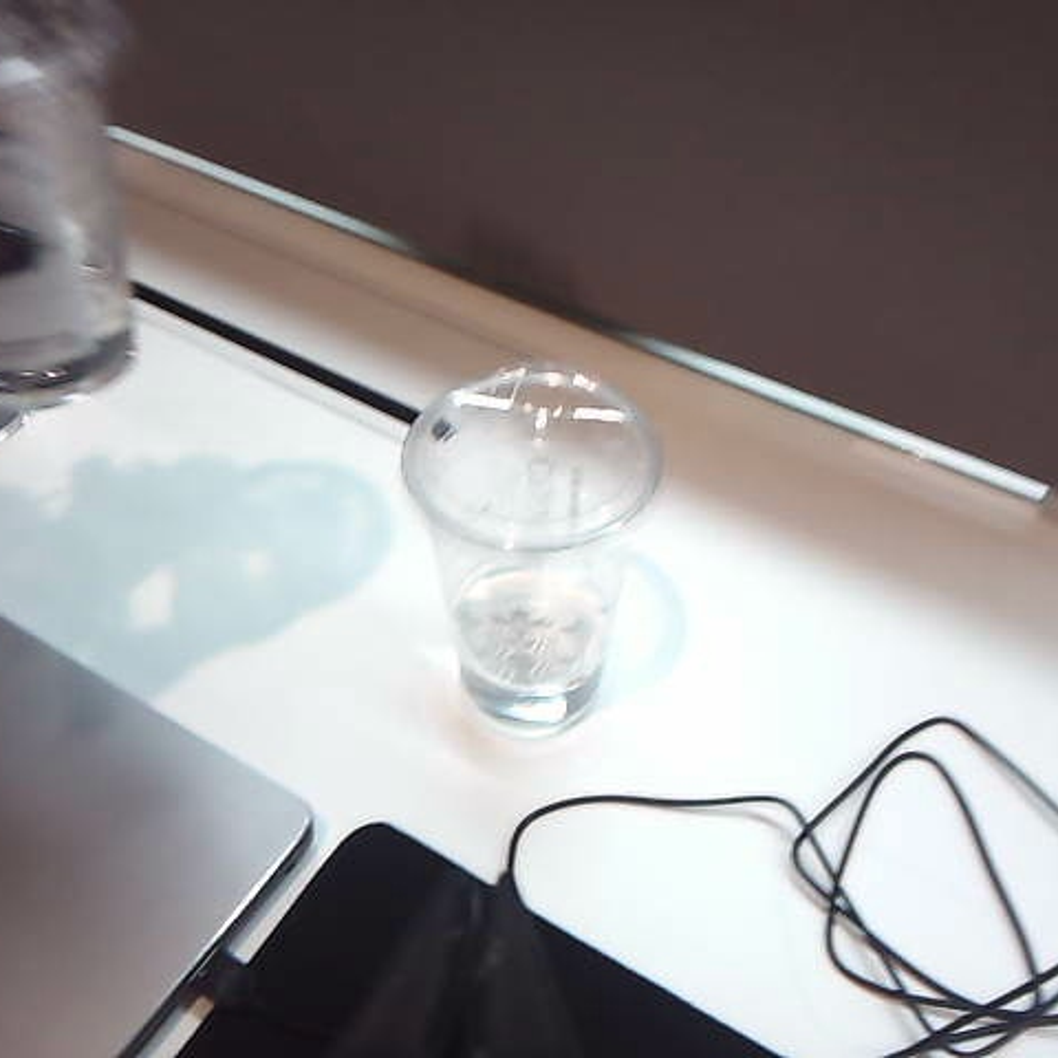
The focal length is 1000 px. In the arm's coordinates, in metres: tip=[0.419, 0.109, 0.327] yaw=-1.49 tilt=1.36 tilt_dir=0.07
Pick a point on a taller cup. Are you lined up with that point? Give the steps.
Taller cup: at (525, 552)
Spot straight below the gripper: below the image
Gap right in the image ≈ -0.003 m
Gap up in the image ≈ 0.196 m
Image right, in the arm's axes = (cos(yaw), sin(yaw)) = (cos(-1.49), sin(-1.49)) = (0.081, -0.997)
Image up, in the arm's axes = (-sin(yaw), cos(yaw)) = (0.997, 0.081)
Move = gap right × image right + gap up × image up = -0.003 × (0.081, -0.997) + 0.196 × (0.997, 0.081) = (0.195, 0.019) m
New position = tip + move = (0.419, 0.109) + (0.195, 0.019) = (0.614, 0.128) m
Distance to move = √(0.195² + 0.019²) = 0.196 m
Lined up (within 0.02 m)? 0.196 ≥ 0.02, so no
